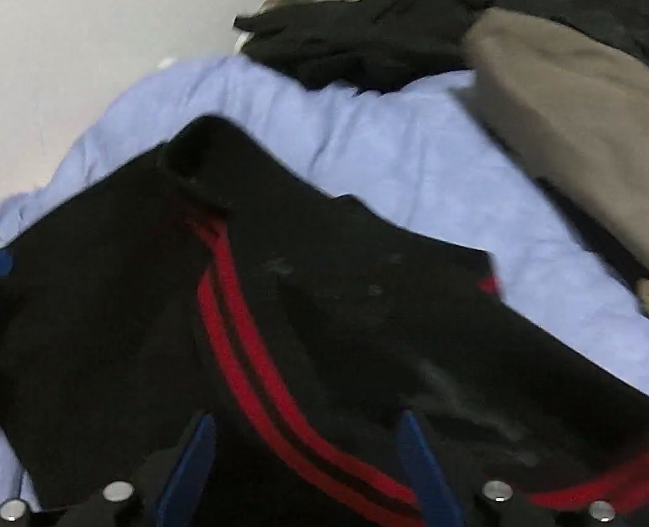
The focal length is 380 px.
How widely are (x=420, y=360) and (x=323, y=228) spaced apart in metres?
0.12

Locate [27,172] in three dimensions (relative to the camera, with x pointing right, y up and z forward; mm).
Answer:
(-541, 196, 536)

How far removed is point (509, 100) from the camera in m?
0.29

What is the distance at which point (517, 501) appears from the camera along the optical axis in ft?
0.21

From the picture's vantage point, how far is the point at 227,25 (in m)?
0.69

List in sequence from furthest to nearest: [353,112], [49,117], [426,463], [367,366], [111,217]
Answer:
1. [49,117]
2. [353,112]
3. [111,217]
4. [367,366]
5. [426,463]

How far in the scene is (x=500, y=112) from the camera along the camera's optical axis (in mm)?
307

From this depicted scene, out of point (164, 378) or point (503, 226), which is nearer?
point (164, 378)

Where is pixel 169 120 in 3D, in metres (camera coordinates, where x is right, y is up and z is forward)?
(-0.155, 0.152, 0.349)

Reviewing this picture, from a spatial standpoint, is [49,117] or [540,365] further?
[49,117]

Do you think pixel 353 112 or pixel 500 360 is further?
pixel 353 112

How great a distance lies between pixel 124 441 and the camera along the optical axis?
19.8cm

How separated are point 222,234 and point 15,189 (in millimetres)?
576

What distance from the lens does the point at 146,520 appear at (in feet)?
0.19

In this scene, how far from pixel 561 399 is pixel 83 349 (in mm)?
322

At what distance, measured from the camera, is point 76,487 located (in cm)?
17.8

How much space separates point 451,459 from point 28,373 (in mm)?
303

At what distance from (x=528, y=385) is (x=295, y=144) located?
285 millimetres

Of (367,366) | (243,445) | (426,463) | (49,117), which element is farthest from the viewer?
(49,117)

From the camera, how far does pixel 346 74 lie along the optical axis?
38.2 centimetres

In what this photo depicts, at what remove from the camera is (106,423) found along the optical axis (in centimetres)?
20.5

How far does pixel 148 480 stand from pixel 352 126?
1.170 ft

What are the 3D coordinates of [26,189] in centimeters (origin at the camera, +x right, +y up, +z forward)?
(-55.5, 16.8, 54.9)
